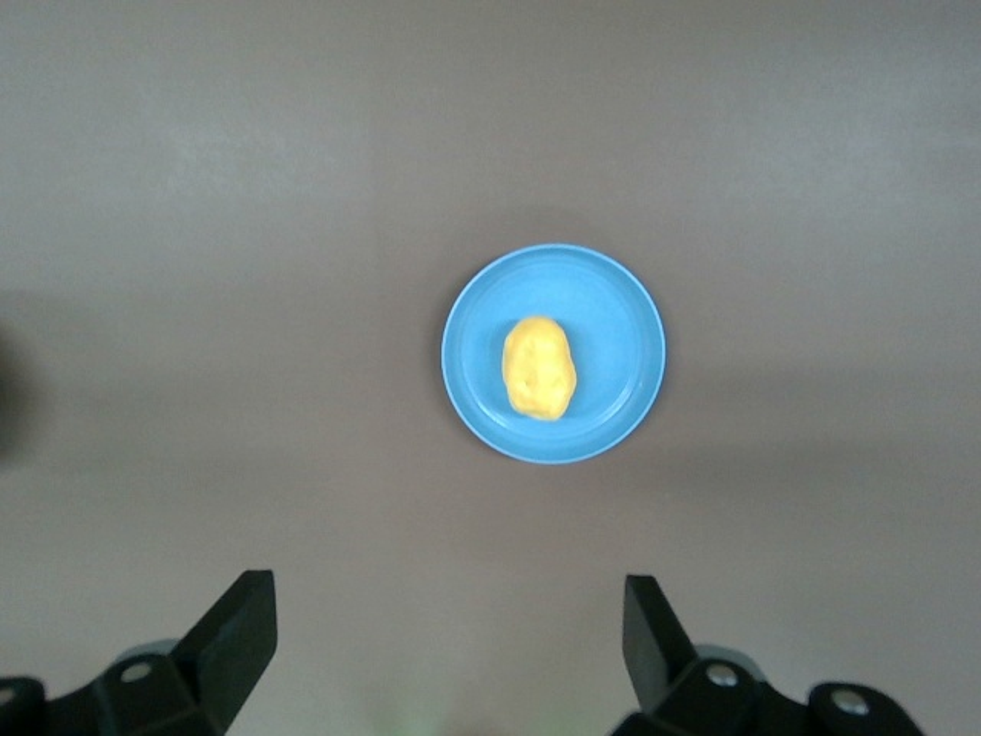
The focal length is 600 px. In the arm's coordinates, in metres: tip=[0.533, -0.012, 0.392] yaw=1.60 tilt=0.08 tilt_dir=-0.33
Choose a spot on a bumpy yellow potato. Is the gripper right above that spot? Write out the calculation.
Bumpy yellow potato: pixel (537, 367)
Spot straight below the gripper: (489, 357)
Offset right in the image: about 0.041 m
Offset up in the image: about -0.001 m
Image right, in the arm's axes = (cos(yaw), sin(yaw)) = (cos(1.60), sin(1.60)) = (-0.029, 1.000)
Image up, in the arm's axes = (-sin(yaw), cos(yaw)) = (-1.000, -0.029)
Move = offset right * image right + offset up * image up = 0.041 * (-0.029, 1.000) + (-0.001) * (-1.000, -0.029) = (0.000, 0.041) m
New position = tip + move = (0.533, -0.012) + (0.000, 0.041) = (0.533, 0.029) m
Distance to move = sqrt(0.000^2 + 0.041^2) = 0.041 m
Lined up (within 0.02 m)? 0.041 >= 0.02, so no
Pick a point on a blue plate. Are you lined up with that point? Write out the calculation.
Blue plate: pixel (574, 284)
Spot straight below the gripper: (489, 357)
Offset right in the image: about 0.076 m
Offset up in the image: about 0.066 m
Image right, in the arm's axes = (cos(yaw), sin(yaw)) = (cos(1.60), sin(1.60)) = (-0.029, 1.000)
Image up, in the arm's axes = (-sin(yaw), cos(yaw)) = (-1.000, -0.029)
Move = offset right * image right + offset up * image up = 0.076 * (-0.029, 1.000) + 0.066 * (-1.000, -0.029) = (-0.068, 0.074) m
New position = tip + move = (0.533, -0.012) + (-0.068, 0.074) = (0.465, 0.062) m
Distance to move = sqrt((-0.068)^2 + 0.074^2) = 0.100 m
Lined up (within 0.02 m)? 0.100 >= 0.02, so no
